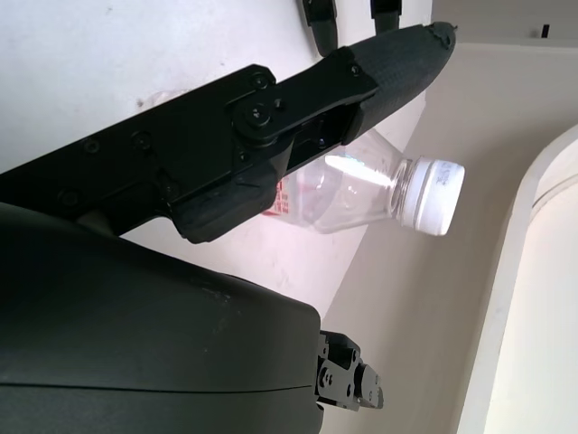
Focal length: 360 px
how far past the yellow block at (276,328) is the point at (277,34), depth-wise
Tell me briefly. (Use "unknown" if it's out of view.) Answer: unknown
